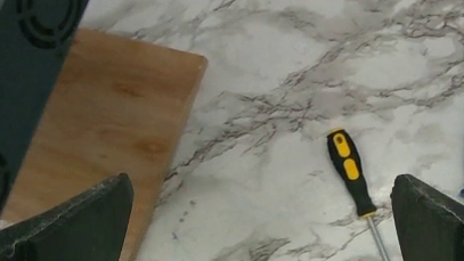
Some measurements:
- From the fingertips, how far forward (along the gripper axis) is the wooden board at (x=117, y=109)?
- 23.3 cm
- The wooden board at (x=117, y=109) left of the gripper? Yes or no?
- yes
